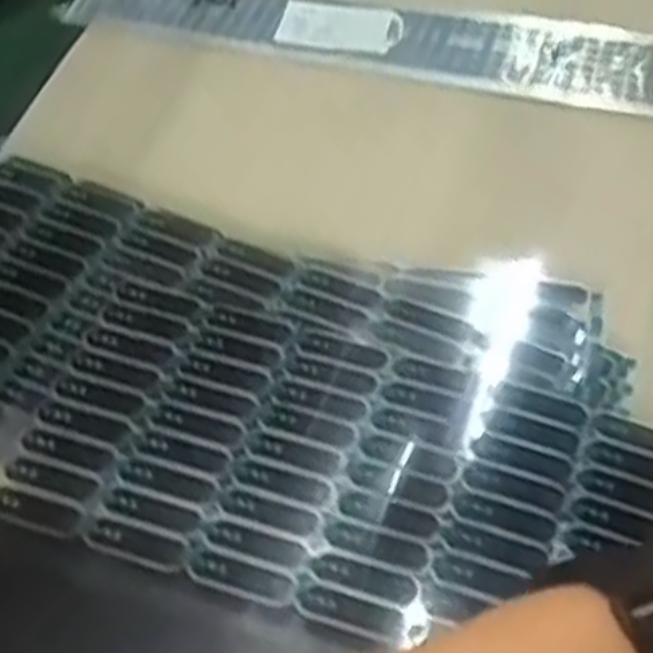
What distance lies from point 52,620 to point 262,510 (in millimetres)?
82

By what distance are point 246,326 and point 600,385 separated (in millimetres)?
148

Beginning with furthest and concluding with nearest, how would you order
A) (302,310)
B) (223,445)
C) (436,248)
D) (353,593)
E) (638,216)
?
(436,248), (638,216), (302,310), (223,445), (353,593)

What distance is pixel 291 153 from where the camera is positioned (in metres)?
0.62

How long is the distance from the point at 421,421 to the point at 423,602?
0.07 m

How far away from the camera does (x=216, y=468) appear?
400 mm

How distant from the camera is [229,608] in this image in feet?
1.20

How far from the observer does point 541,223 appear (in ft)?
1.92

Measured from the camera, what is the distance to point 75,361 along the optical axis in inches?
17.15

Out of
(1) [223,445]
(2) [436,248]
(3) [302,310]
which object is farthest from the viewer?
(2) [436,248]

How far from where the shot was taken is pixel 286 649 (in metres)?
0.35

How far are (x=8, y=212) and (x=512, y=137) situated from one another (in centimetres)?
25.6

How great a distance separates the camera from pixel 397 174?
600mm

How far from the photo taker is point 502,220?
0.60 m

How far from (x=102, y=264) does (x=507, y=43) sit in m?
0.25

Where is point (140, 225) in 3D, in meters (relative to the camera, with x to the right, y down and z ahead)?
(-0.084, -0.045, 0.484)

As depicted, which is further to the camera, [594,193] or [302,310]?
[594,193]

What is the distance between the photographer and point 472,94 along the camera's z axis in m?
0.55

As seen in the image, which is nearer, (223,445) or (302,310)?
(223,445)

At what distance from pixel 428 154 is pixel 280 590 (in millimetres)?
296

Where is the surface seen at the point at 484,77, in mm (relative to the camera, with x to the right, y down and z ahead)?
(83, -130, 552)

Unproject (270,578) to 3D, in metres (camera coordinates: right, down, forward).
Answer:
(-0.020, 0.090, 0.373)
